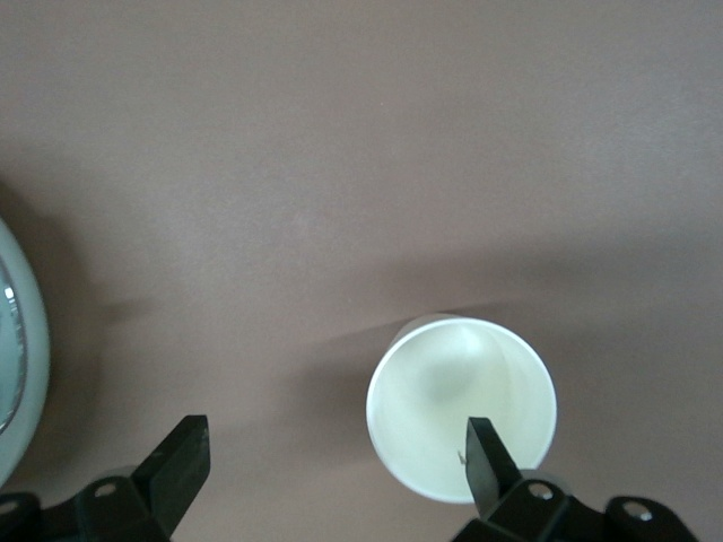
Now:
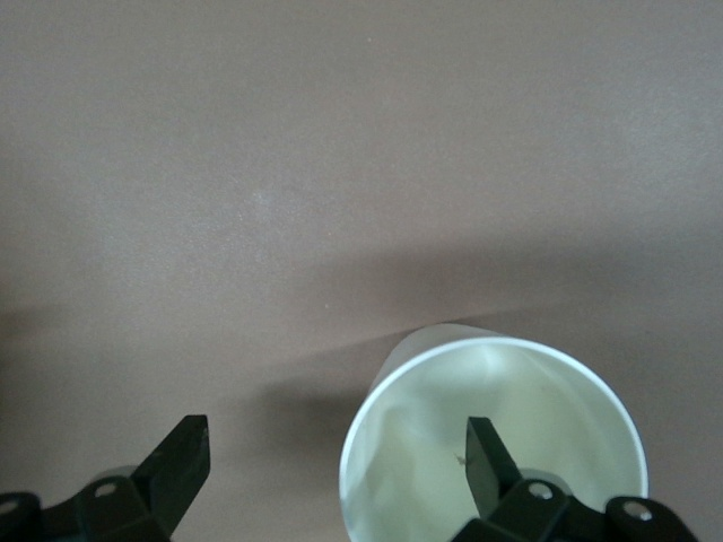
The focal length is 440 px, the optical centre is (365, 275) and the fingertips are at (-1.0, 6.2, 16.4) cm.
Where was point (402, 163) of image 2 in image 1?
[406, 195]
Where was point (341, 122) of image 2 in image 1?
[361, 165]
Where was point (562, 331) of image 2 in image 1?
[523, 319]
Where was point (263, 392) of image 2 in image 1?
[302, 364]
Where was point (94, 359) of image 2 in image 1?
[175, 339]
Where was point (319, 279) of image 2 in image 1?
[343, 280]
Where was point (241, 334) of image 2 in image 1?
[285, 321]
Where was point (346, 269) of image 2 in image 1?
[364, 273]
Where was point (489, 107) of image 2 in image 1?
[470, 154]
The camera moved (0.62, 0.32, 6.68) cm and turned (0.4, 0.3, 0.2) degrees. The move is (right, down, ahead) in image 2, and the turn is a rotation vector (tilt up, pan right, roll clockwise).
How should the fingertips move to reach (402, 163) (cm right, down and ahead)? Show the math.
In image 1: (406, 195)
Lens distortion: small
With the camera's turn undone = (406, 195) rotated by (-0.4, -0.3, -0.2) degrees = (403, 198)
Disparity in y = 198 - 163 = 35 px
Pixels from centre = 198 - 275 = -77 px
Depth = (focal length · move down - pixels from centre · move ahead) / disparity = (440 · 0.32 - (-77) · 6.68) / 35 = (140.8 - (-514.36)) / 35 = 655.16 / 35 = 18.7 cm
Right of the camera = (x - centre x) · depth / focal length = (402 - 365) · 18.7 / 440 = 1.6 cm
Down from the camera = (y - centre y) · depth / focal length = (163 - 275) · 18.7 / 440 = -4.8 cm
Offset = (right, down, depth) - fingertips = (1.6, -4.8, 18.7) - (-1.0, 6.2, 16.4) = (2.6, -11.0, 2.3) cm
Is that point where the fingertips would close? no
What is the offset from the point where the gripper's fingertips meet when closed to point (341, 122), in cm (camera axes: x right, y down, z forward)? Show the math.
In image 1: (361, 165)
Lens distortion: small
With the camera's turn undone = (361, 165) rotated by (-0.4, -0.3, -0.2) degrees = (358, 168)
Disparity in y = 168 - 122 = 46 px
Pixels from centre = 168 - 275 = -107 px
Depth = (focal length · move down - pixels from centre · move ahead) / disparity = (440 · 0.32 - (-107) · 6.68) / 46 = (140.8 - (-714.76)) / 46 = 855.56 / 46 = 18.6 cm
Right of the camera = (x - centre x) · depth / focal length = (341 - 365) · 18.6 / 440 = -1.0 cm
Down from the camera = (y - centre y) · depth / focal length = (122 - 275) · 18.6 / 440 = -6.5 cm
Offset = (right, down, depth) - fingertips = (-1.0, -6.5, 18.6) - (-1.0, 6.2, 16.4) = (0.0, -12.7, 2.2) cm
Is that point where the fingertips would close? no
